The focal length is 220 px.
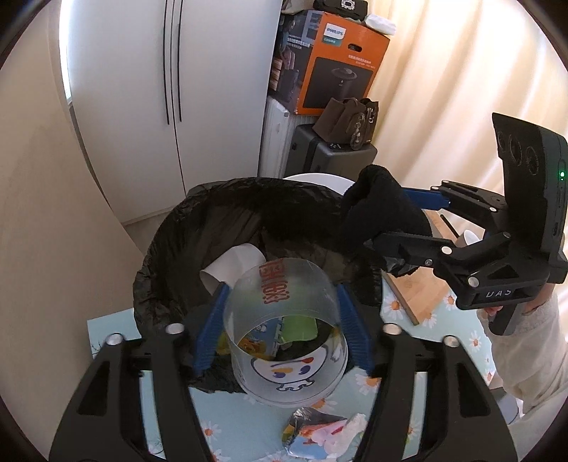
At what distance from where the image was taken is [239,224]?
31.6cm

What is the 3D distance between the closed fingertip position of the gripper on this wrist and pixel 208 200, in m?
0.16

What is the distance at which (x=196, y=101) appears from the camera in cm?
86.2

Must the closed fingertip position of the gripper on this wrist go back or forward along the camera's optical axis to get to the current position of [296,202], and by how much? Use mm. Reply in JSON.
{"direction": "forward", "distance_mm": 157}

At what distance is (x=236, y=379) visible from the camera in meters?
0.13

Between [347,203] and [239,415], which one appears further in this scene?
[239,415]

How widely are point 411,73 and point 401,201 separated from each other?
104.4cm

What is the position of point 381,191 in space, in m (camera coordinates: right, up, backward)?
(0.062, 0.025, -0.128)

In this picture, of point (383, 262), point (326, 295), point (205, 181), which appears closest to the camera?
point (326, 295)

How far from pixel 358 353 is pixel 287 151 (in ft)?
3.87

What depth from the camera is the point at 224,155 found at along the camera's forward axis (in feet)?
3.99

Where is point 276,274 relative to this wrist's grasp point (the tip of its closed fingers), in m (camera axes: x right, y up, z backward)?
(-0.004, 0.009, 0.002)

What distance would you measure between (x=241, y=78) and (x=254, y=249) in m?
0.96

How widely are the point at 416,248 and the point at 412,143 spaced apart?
1009mm

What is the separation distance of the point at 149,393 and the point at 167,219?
0.28m

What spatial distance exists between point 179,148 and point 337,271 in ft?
3.54

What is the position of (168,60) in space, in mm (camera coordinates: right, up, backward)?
(-495, 733, -625)

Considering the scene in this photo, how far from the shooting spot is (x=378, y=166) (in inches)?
5.67

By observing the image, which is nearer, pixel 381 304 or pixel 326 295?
pixel 326 295

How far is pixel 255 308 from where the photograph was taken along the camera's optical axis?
112 mm

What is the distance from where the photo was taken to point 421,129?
2.560 ft

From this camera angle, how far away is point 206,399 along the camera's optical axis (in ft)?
0.79

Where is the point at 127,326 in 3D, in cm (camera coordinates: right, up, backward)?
(-26.7, -16.3, -27.5)

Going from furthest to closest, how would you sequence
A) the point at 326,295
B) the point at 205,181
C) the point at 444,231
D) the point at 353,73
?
the point at 205,181, the point at 353,73, the point at 444,231, the point at 326,295

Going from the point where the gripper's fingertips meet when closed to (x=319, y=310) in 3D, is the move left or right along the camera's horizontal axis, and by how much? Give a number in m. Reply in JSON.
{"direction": "right", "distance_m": 0.019}

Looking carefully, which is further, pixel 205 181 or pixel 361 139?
pixel 205 181

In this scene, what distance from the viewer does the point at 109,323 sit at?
0.876ft
